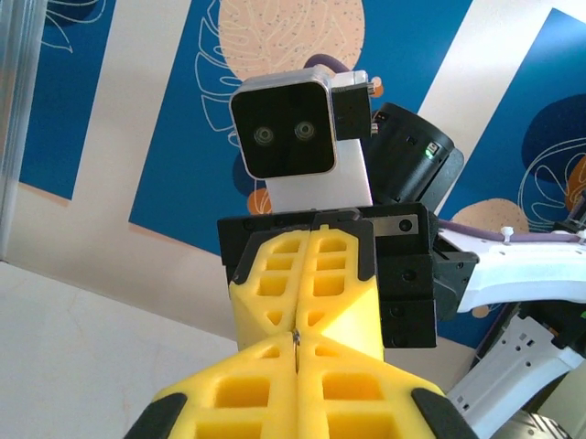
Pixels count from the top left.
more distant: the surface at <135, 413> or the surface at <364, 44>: the surface at <364, 44>
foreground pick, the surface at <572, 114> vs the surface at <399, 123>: the surface at <399, 123>
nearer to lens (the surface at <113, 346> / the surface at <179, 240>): the surface at <113, 346>
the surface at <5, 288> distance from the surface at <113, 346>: 21.1 cm
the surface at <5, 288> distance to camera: 59.0 cm
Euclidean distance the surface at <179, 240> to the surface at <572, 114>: 74.9 cm
